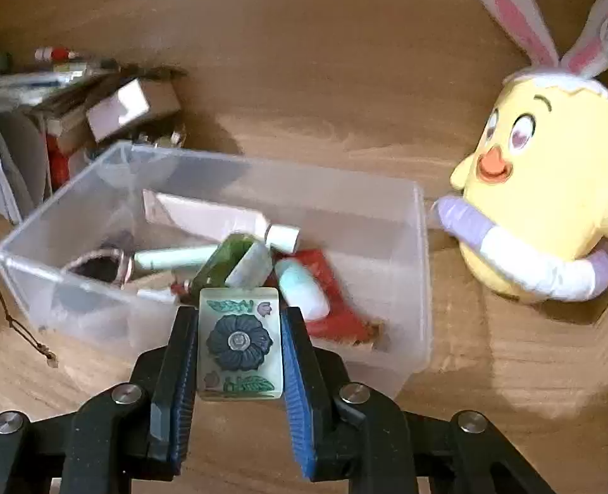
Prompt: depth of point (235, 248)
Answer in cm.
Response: 26.1

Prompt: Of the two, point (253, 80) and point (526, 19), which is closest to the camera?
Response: point (526, 19)

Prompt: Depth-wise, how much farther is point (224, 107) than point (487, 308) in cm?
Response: 9.8

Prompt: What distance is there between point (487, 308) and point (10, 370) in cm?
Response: 36.1

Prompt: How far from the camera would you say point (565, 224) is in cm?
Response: 21.7

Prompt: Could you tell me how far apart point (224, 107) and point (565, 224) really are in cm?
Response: 33.5

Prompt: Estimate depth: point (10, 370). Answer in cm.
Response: 20.7

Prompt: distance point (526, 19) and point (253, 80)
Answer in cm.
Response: 26.8

